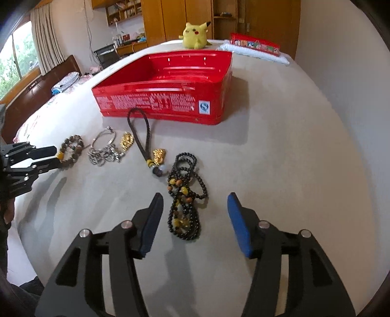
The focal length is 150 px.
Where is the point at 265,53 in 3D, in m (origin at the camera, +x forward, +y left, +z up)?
(0.534, -0.341, 0.521)

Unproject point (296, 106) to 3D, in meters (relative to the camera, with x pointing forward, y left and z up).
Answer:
(0.253, -0.215, 0.115)

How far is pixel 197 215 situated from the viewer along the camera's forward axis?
13.4cm

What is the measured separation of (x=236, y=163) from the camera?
0.556 feet

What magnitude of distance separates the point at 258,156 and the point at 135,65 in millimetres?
367

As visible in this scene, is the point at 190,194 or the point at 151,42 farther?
the point at 151,42

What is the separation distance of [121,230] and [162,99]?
0.180m

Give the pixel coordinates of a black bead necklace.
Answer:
[185,192]

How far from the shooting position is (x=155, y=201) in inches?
4.02

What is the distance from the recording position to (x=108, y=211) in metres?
0.138

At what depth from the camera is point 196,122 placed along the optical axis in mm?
216

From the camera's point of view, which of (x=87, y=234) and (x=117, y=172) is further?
(x=117, y=172)

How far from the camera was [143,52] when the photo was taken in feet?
2.203

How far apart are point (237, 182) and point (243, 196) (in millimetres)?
17

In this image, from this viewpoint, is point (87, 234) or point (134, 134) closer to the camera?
point (87, 234)

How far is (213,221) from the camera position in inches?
5.12

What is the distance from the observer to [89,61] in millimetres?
1856

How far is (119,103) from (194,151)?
16.1 centimetres

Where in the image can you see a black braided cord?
[141,132]
